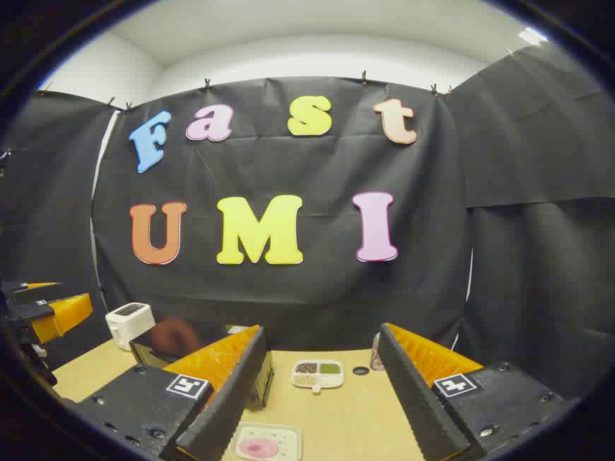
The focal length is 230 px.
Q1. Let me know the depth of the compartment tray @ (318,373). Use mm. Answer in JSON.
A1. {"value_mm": 586}

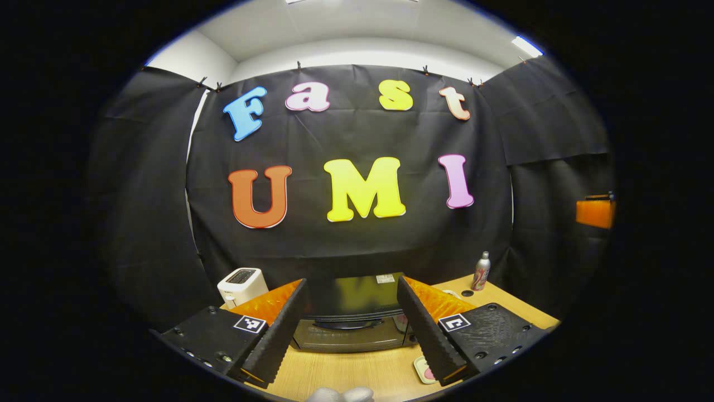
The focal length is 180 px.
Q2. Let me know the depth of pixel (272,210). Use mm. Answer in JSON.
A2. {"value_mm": 676}

